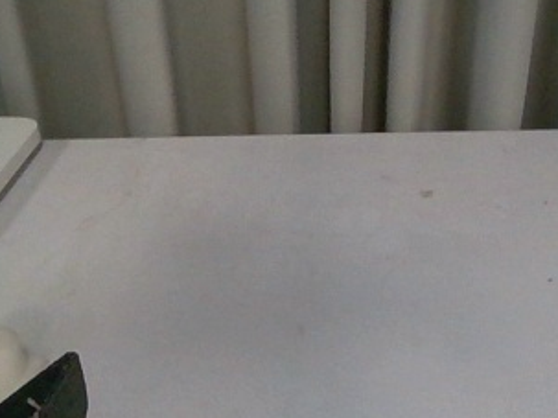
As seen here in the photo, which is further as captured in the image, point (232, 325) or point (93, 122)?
point (93, 122)

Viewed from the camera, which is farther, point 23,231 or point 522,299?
point 23,231

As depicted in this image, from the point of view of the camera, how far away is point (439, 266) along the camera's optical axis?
16.88 inches

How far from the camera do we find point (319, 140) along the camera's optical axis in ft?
1.900

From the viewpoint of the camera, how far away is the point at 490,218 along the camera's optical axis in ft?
1.547

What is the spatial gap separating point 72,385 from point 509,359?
0.992 ft

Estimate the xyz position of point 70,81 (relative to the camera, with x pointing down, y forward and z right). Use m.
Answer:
(-0.109, 0.635, -0.177)

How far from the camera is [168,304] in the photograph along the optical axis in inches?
15.98

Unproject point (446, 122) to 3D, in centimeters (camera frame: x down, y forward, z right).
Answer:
(-7.5, 62.7, 14.5)

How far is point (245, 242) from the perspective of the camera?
0.456 m

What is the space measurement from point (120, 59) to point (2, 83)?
0.327 feet

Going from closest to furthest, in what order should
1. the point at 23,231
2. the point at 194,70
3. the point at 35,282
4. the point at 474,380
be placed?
the point at 474,380
the point at 35,282
the point at 23,231
the point at 194,70

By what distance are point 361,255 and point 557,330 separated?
0.395 ft

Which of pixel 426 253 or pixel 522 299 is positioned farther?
pixel 426 253

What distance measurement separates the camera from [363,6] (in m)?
0.556

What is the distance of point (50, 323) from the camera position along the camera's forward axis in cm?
39.5

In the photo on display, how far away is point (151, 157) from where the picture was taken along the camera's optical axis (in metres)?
0.561

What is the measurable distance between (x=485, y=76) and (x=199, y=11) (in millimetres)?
237

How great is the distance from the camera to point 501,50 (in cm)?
56.0

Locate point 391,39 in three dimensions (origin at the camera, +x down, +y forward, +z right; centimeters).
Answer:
(-13.2, 56.7, 8.8)

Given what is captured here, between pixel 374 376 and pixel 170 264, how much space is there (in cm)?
14.8

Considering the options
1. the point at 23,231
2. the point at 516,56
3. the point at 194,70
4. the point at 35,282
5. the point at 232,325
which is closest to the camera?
the point at 232,325

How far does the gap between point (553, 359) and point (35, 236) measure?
31.6cm
